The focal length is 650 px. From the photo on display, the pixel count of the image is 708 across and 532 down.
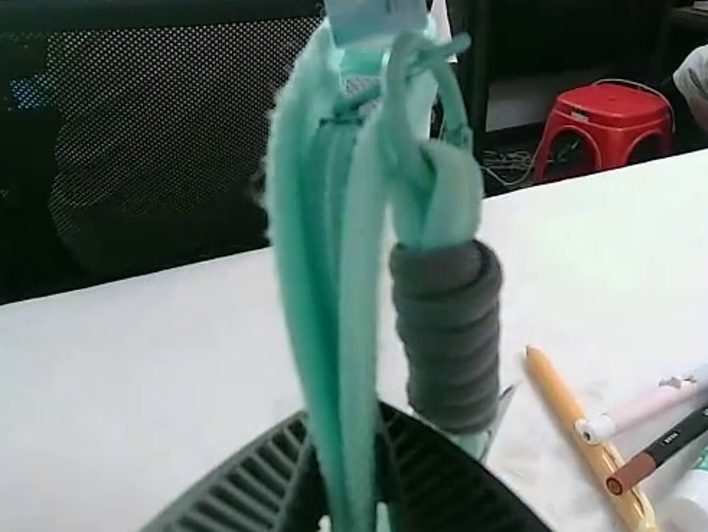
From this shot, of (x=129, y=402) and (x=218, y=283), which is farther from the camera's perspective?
(x=218, y=283)

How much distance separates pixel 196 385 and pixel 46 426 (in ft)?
0.26

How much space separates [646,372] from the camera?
0.37 m

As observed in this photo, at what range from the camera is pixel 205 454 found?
12.95 inches

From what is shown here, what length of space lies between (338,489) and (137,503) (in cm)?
22.5

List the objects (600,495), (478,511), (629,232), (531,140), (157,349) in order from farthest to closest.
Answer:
(531,140) > (629,232) > (157,349) > (600,495) > (478,511)

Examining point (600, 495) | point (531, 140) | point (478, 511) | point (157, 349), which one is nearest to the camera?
point (478, 511)

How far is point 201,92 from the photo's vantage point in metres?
0.59

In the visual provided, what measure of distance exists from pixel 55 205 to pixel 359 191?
24.62 inches

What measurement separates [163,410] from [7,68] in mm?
323

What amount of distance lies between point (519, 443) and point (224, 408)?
0.16 metres

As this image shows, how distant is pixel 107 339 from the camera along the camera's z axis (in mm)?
415

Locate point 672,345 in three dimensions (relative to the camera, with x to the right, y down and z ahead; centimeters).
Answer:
(19.3, 4.8, 38.7)

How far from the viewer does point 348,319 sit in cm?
10.6

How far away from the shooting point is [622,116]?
176.4 centimetres

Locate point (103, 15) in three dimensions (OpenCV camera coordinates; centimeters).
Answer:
(-17.6, -17.6, 47.3)

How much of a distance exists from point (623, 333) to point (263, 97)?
393mm

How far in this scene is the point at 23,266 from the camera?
691 mm

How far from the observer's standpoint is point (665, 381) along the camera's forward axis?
34.0 centimetres

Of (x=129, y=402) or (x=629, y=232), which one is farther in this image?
(x=629, y=232)

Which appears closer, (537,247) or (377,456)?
(377,456)

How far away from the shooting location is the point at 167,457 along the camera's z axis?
32.8 cm

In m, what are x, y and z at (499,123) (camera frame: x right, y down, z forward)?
(0.537, -0.525, 2.396)
